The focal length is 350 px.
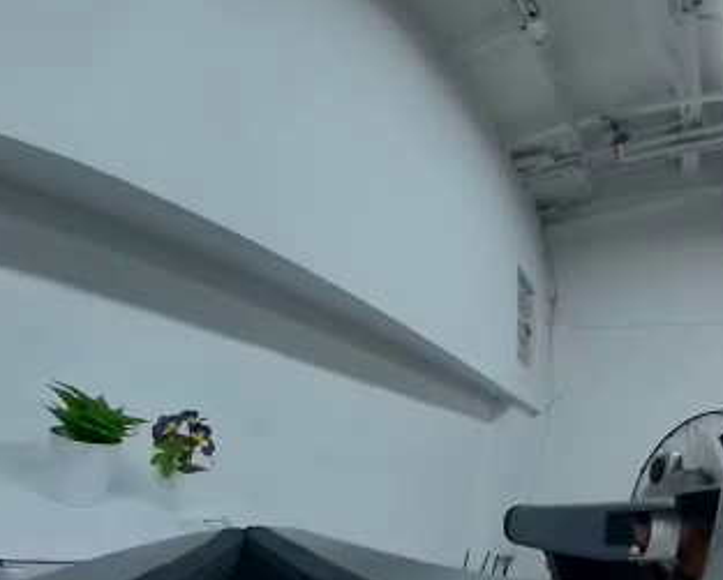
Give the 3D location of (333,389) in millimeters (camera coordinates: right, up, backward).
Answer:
(-72, -286, -993)

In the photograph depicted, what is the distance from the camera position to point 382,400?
3.872 feet

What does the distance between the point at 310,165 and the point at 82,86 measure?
1.655ft

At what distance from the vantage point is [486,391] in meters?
1.947

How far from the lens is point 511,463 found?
7.771 feet

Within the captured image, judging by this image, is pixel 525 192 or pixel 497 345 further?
pixel 525 192

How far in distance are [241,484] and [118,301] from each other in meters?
0.508

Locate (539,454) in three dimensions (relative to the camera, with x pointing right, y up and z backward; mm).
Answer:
(1405, -1147, -2492)

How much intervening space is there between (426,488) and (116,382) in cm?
133.7

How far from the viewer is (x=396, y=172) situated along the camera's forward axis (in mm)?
1144

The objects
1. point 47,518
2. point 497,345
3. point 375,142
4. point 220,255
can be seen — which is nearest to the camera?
point 47,518

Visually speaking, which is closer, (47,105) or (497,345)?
(47,105)

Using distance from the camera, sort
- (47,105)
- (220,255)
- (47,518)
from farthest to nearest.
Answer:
(220,255)
(47,105)
(47,518)

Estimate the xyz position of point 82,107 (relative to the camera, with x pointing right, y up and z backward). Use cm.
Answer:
(-40.5, 31.8, -41.9)

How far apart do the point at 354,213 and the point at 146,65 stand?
57.2 centimetres

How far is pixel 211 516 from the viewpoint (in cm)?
42.1

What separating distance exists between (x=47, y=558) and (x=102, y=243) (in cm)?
55.3

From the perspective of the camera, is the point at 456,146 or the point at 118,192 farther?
the point at 456,146

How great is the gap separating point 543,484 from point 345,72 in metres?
2.776

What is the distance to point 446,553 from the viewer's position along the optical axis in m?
1.565

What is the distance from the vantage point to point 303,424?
0.882 meters

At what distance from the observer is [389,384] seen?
1.221 meters

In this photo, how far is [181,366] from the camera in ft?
2.080
